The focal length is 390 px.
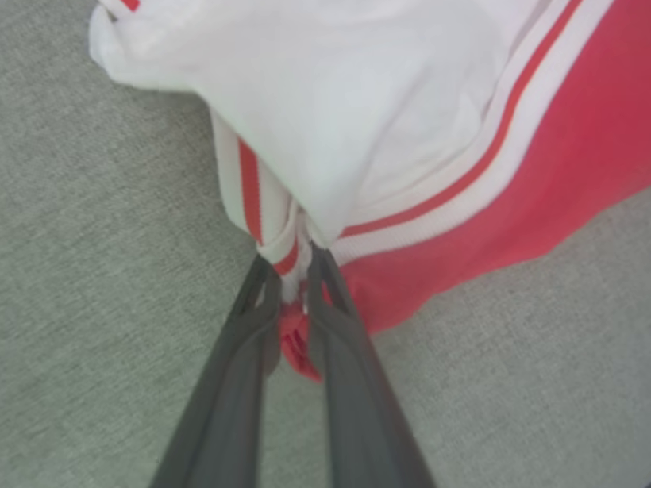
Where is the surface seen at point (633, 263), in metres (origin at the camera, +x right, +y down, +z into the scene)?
(0.111, 0.007, 0.140)

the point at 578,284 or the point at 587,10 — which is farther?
the point at 578,284

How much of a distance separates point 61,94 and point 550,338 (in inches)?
6.89

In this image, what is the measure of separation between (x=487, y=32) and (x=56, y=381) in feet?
0.54

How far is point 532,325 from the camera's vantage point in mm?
136

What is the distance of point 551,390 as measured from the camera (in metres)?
0.14

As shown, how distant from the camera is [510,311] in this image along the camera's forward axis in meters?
0.13

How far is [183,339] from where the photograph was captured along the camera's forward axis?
0.373 ft

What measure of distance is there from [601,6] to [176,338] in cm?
16.7

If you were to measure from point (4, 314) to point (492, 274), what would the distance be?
5.88 inches

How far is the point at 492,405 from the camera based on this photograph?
138 millimetres

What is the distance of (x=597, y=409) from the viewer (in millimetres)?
148

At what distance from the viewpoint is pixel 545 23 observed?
0.378ft

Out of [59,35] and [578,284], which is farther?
[578,284]

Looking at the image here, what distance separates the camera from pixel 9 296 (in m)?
0.10

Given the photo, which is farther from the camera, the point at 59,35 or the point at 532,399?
the point at 532,399

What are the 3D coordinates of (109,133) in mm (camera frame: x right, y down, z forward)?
(-62, -32, 106)
